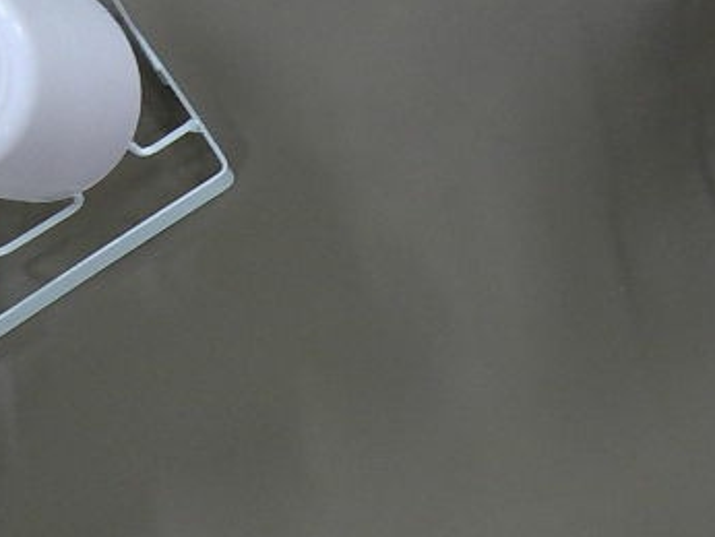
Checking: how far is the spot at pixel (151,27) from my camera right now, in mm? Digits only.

429

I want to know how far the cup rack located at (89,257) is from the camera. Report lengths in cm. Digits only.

39.3

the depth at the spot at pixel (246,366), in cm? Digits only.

38.6

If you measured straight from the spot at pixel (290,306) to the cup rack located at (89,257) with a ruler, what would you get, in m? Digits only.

0.081

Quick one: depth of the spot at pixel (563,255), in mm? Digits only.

388

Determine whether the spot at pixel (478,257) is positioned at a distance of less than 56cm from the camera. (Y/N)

Y.

